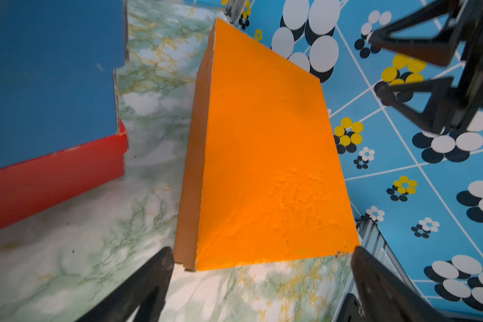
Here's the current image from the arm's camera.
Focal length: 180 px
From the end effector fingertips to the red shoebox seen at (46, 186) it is 20.2cm.
